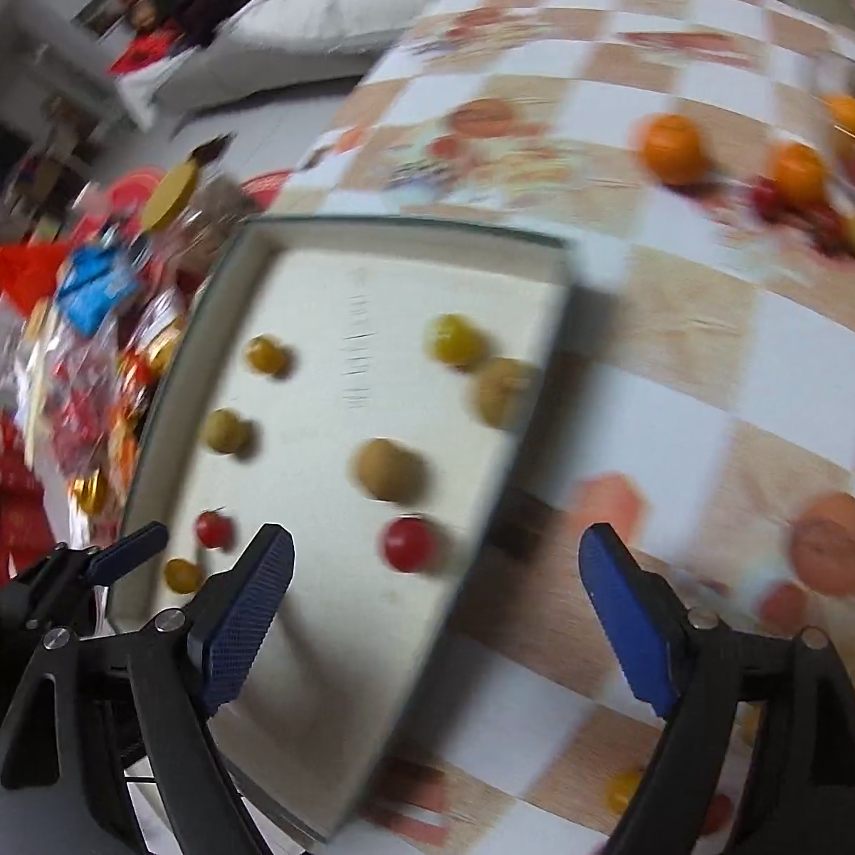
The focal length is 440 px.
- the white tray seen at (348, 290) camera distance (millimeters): 229
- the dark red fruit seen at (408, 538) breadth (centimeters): 2
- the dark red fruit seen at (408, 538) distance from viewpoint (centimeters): 16
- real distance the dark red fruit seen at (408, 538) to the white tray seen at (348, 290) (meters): 0.14
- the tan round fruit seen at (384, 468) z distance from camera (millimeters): 172
